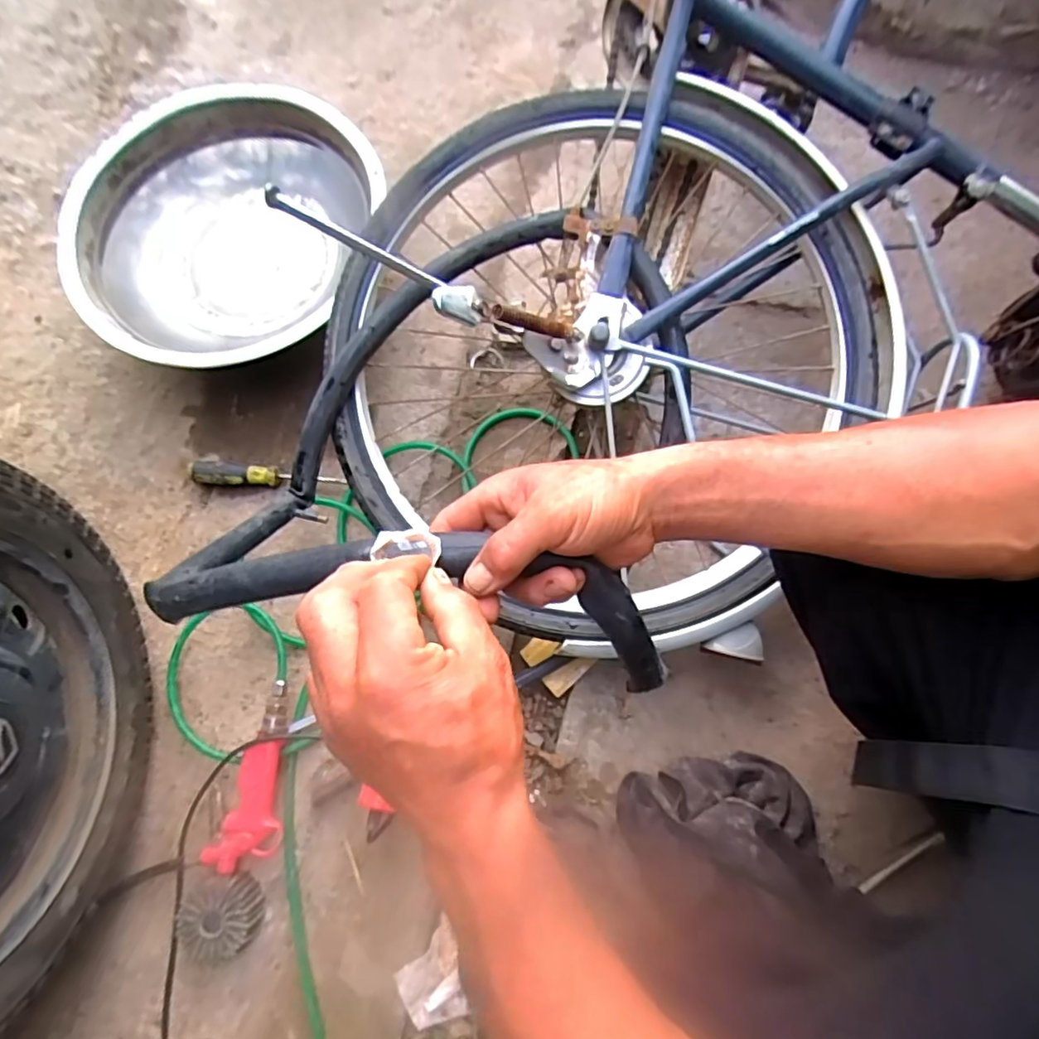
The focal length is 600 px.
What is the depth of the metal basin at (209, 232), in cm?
74.4
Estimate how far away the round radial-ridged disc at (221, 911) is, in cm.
57.8
